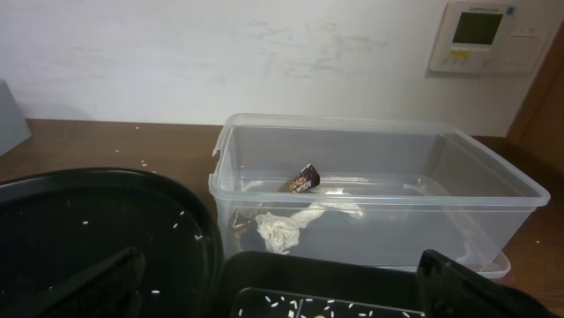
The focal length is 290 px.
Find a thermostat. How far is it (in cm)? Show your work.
Pixel: (478, 23)
Opposite edges: (437, 35), (508, 39)
Span in pixels = sqrt((508 - 437)^2 + (39 - 35)^2) = 71 px
Physical span: about 14.0 cm
Depth = focal length * physical span / span in pixels = 290 * 14.0 / 71 = 57.2 cm
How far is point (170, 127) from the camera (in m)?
0.607
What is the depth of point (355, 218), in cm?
26.0
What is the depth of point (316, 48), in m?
0.551
